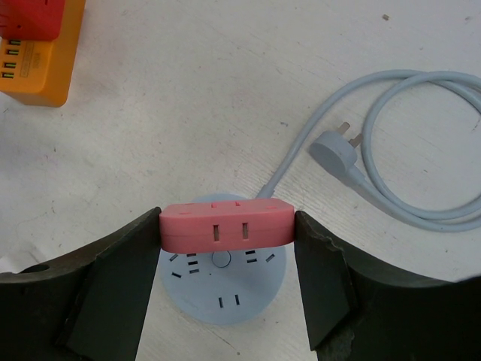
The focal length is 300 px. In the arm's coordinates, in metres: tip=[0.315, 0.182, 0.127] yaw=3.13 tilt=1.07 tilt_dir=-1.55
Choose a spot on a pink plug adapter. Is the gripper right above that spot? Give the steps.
Pink plug adapter: at (226, 224)
Going straight down, the gripper lands at: (228, 217)
Gap right in the image ~ 0.001 m
Gap up in the image ~ -0.004 m
Image right, in the arm's axes = (cos(yaw), sin(yaw)) = (cos(3.13), sin(3.13)) = (-1.000, 0.012)
Image up, in the arm's axes = (-sin(yaw), cos(yaw)) = (-0.012, -1.000)
Move = gap right * image right + gap up * image up = 0.001 * (-1.000, 0.012) + (-0.004) * (-0.012, -1.000) = (-0.001, 0.004) m
Goal = tip + move = (0.315, 0.182) + (-0.001, 0.004) = (0.314, 0.186) m
Distance to move = sqrt((-0.001)**2 + 0.004**2) = 0.004 m
Lined up (within 0.02 m)? 0.004 < 0.02, so yes
